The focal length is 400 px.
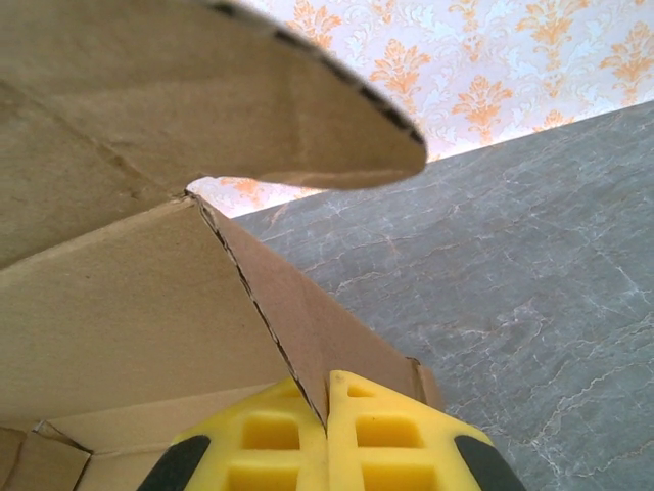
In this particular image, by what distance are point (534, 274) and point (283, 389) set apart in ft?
0.844

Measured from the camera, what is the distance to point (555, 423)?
21.4 cm

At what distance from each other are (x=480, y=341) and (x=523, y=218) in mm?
121

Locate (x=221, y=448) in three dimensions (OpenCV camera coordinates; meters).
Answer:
(-0.017, 0.032, 0.061)

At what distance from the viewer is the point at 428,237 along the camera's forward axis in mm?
351

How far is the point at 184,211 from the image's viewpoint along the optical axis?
76 mm

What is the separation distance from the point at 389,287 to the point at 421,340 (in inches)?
2.25

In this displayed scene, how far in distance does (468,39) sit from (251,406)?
15.91 inches

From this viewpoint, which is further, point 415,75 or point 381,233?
point 415,75

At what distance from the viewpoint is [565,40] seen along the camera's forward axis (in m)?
0.374

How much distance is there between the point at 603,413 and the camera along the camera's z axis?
0.209 m

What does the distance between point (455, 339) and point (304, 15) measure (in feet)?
1.037

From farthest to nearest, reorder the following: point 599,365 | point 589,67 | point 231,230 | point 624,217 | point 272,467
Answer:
point 589,67 > point 624,217 > point 599,365 > point 231,230 > point 272,467

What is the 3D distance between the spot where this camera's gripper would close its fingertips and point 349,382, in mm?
11

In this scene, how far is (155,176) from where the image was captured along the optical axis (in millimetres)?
64

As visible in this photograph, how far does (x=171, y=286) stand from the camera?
0.102 m

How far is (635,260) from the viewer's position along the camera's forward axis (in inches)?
10.44

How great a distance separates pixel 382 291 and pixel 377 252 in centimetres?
4.7

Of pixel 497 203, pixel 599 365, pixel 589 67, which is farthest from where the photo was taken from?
pixel 589 67

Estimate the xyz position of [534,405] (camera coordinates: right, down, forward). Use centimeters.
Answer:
(11.5, 9.2, 22.4)

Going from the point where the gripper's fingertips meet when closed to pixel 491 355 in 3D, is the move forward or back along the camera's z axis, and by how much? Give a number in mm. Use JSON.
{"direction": "forward", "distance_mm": 161}

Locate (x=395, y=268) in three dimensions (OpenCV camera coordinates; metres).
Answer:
(0.055, 0.022, 0.338)

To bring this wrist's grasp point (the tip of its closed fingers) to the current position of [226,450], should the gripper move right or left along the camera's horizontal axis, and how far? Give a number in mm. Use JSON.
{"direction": "left", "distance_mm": 16}

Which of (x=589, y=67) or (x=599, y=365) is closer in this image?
(x=599, y=365)

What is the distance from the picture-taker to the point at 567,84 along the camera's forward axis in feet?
1.308

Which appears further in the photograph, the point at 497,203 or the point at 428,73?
the point at 428,73

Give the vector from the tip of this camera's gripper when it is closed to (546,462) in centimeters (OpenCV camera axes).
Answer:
(11.0, 7.8, 11.0)
